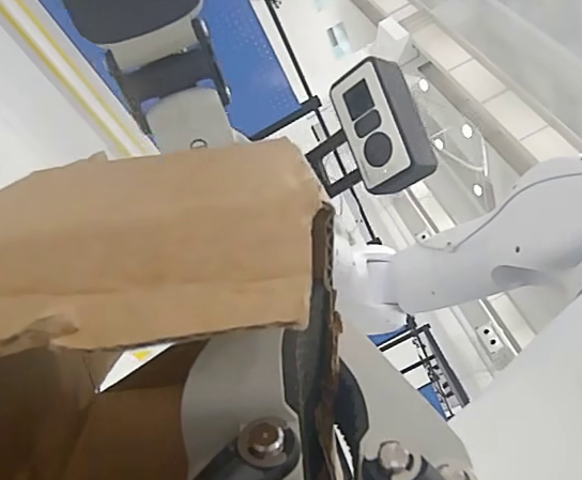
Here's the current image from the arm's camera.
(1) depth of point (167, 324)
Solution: ~0.07 metres
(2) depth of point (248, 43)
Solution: ~3.04 metres
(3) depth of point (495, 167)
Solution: ~5.97 metres
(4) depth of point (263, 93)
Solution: ~3.25 metres
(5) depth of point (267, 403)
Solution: ~0.10 metres
